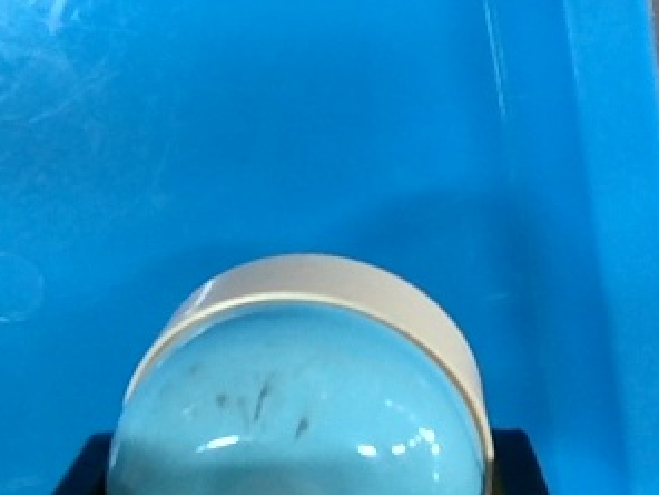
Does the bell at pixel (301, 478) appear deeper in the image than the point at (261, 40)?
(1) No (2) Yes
1
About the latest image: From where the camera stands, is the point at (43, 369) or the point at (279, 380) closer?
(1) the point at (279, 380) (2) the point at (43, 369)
1
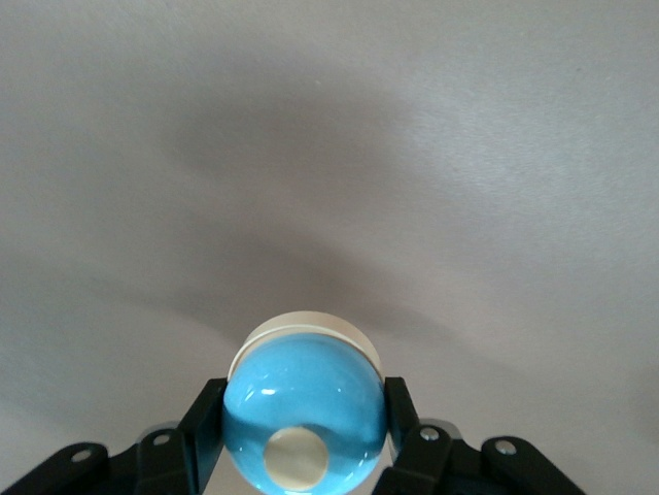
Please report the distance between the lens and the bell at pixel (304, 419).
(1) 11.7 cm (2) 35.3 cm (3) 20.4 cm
1
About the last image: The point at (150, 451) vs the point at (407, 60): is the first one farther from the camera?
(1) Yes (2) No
2
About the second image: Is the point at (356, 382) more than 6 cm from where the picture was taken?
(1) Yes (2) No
1
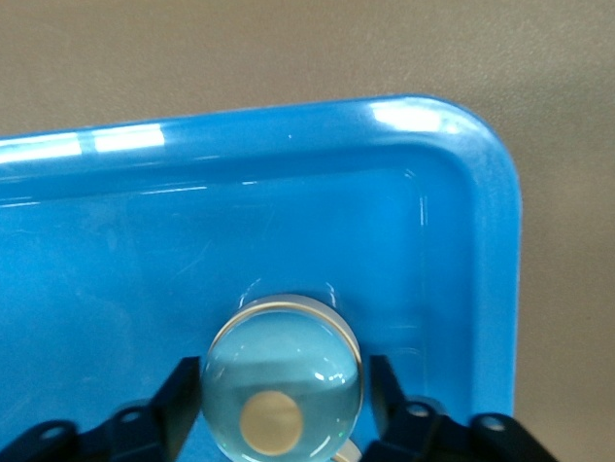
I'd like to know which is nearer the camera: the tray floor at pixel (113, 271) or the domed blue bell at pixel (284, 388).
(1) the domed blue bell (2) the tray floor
1
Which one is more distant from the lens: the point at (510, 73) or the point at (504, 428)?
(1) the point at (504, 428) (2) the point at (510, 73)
2
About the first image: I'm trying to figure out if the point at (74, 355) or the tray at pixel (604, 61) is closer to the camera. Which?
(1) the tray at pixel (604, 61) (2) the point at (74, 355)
1
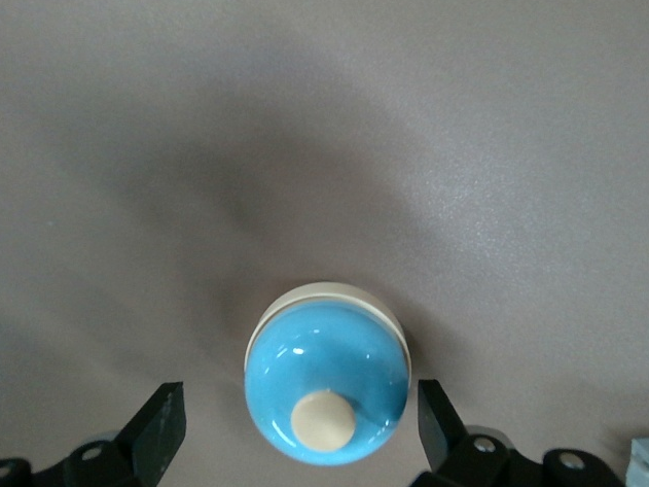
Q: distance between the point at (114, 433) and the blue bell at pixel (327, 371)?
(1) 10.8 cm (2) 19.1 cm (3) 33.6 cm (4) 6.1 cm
1
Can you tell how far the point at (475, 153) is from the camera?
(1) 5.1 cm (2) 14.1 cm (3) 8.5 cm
2
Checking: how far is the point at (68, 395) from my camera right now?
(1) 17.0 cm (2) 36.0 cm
1
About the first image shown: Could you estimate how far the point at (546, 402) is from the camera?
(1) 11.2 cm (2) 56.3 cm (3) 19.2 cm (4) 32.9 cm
3
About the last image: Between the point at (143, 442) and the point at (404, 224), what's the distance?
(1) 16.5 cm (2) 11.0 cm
2
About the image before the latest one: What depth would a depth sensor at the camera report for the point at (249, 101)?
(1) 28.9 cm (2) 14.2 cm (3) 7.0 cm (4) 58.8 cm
2
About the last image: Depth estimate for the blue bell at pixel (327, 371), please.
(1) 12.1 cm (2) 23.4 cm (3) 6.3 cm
1
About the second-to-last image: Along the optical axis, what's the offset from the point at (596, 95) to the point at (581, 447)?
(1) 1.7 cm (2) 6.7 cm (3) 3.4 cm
3
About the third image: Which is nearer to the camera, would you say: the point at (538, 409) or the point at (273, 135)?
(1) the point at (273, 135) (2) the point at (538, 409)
1
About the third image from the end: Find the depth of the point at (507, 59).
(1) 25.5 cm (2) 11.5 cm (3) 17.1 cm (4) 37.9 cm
3
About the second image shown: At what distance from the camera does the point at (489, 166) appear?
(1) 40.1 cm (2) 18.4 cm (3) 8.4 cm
2
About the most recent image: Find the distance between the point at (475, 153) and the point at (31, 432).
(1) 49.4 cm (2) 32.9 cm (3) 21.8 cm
3
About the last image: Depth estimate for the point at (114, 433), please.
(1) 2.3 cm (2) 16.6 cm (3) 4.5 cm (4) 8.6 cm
2
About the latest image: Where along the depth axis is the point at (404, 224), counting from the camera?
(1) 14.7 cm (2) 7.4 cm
1
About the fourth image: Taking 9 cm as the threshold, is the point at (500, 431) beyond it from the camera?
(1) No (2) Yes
2
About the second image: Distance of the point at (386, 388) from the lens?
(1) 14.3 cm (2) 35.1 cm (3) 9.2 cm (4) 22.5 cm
1
